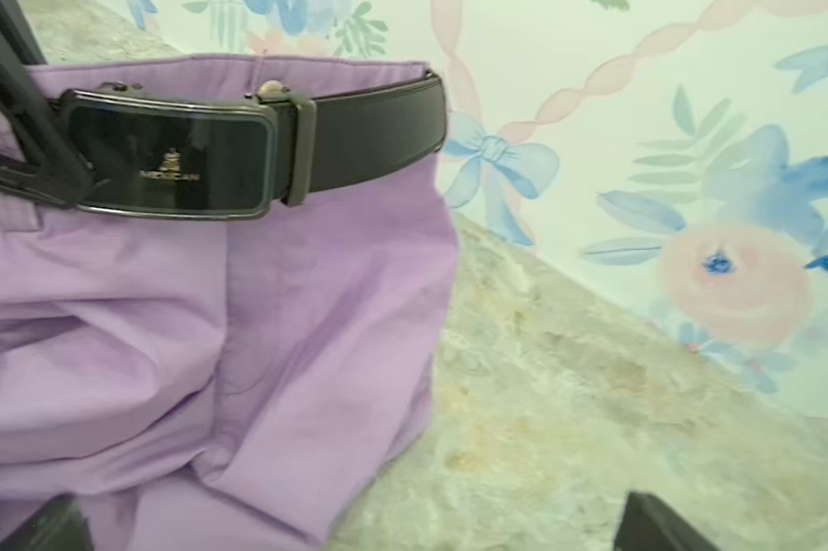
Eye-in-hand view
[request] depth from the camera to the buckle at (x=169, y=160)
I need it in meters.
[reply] about 0.187 meters
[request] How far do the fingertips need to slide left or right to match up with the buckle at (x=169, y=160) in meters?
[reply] left: 0.067 meters
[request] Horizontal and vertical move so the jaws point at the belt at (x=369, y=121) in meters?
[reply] right: 0.001 meters; up: 0.017 meters
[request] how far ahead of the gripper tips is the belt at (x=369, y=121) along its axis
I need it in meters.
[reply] about 0.151 meters
